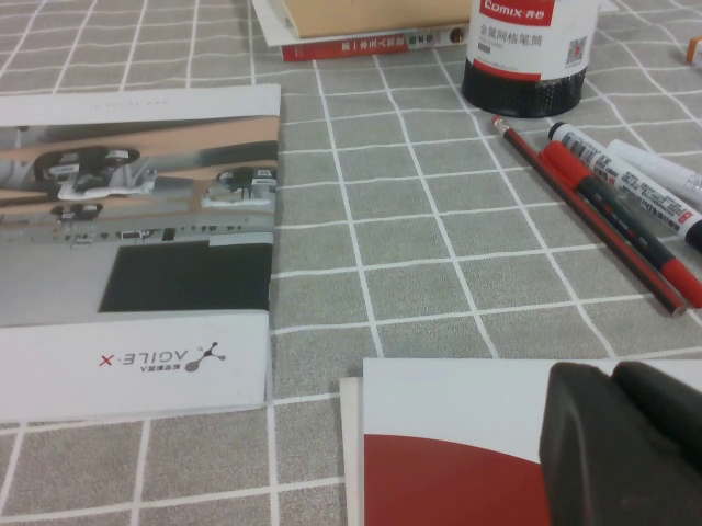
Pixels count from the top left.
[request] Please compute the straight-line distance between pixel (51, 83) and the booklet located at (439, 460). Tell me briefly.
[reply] Roughly 41.4 centimeters in a straight line.
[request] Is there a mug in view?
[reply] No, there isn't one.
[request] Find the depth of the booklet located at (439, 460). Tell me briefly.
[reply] 24.4 centimeters or so.
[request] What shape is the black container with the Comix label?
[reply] Cylindrical
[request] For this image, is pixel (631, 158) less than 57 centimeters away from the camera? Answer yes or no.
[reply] yes
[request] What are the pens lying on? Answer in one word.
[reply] Tablecloth
